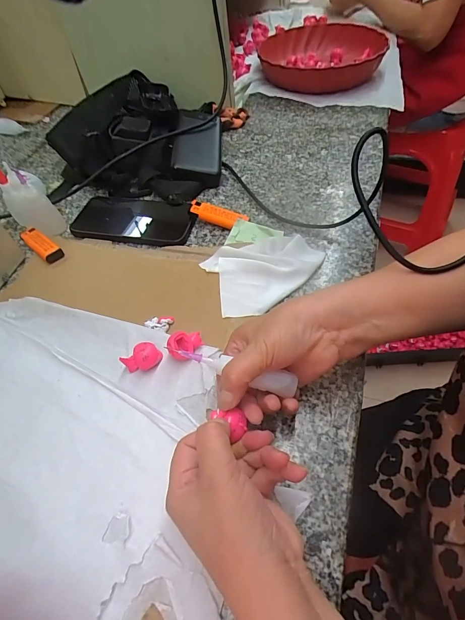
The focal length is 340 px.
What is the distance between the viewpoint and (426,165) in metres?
1.142

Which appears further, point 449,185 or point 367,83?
point 449,185

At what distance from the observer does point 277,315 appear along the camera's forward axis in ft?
0.854

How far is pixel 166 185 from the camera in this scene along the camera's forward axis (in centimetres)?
49.3

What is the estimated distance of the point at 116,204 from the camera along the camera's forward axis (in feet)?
1.608

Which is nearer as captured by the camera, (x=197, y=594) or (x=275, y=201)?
(x=197, y=594)

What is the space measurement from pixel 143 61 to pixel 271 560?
30.00 inches

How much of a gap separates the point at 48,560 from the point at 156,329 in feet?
0.633

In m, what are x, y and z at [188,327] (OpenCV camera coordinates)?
(-0.045, 0.018, 0.352)

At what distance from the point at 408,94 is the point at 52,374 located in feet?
3.454

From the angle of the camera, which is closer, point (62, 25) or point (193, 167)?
point (193, 167)

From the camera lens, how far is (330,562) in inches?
9.05

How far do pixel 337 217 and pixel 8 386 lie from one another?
41.4 cm

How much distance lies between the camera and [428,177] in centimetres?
118.5

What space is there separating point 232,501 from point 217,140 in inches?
20.80

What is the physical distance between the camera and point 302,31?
0.776 metres

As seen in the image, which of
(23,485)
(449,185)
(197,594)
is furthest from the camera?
(449,185)

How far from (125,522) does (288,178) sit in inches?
18.39

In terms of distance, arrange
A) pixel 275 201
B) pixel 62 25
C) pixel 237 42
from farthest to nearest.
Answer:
pixel 237 42
pixel 62 25
pixel 275 201

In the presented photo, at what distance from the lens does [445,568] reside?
17.2 centimetres

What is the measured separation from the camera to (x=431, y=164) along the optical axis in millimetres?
1139

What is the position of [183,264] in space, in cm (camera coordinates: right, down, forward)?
(-5.8, -5.4, 40.7)

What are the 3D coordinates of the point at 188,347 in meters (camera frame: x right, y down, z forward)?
(-0.041, 0.034, 0.313)
